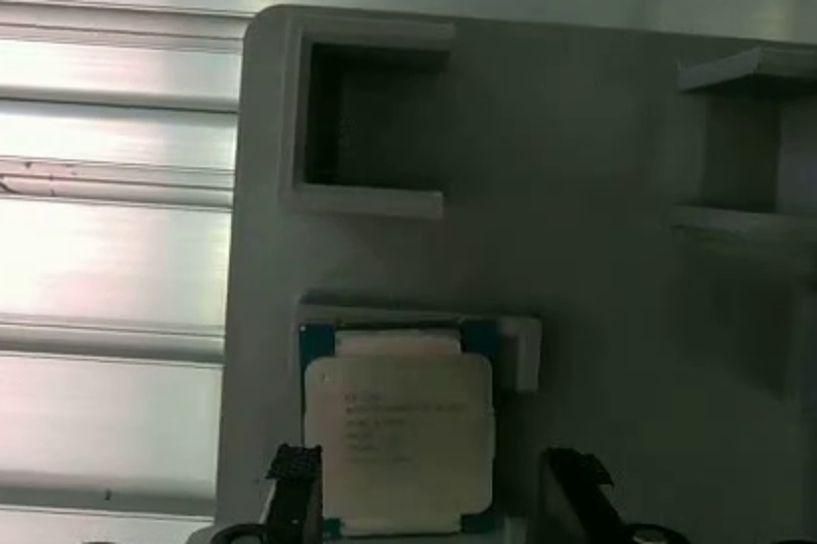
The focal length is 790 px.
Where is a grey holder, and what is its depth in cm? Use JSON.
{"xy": [806, 130], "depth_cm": 18.3}
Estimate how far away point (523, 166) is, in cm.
19.4
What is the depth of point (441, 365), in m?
0.180
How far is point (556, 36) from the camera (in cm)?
19.3
